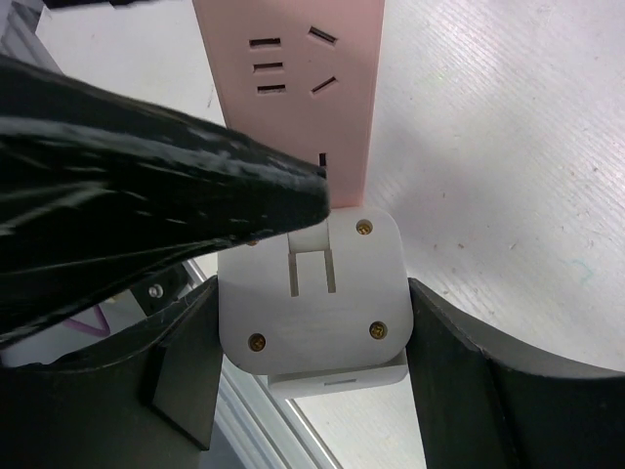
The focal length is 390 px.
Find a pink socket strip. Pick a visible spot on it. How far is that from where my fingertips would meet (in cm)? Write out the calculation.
Where the fingertips would meet: pixel (316, 286), depth ~ 14.9 cm
Pink socket strip: pixel (294, 63), depth ~ 9.5 cm
Ahead = object depth - fingertip depth = 9.5 - 14.9 = -5.4 cm
Right of the fingertips ~ -0.5 cm
Down from the fingertips ~ -6.2 cm
Distance = sqrt(ahead**2 + right**2 + down**2) = sqrt((-5.4)**2 + (-0.5)**2 + (-6.2)**2) = 8.2 cm
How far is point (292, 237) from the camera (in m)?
0.136
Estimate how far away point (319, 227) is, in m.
0.136
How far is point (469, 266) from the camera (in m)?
0.238
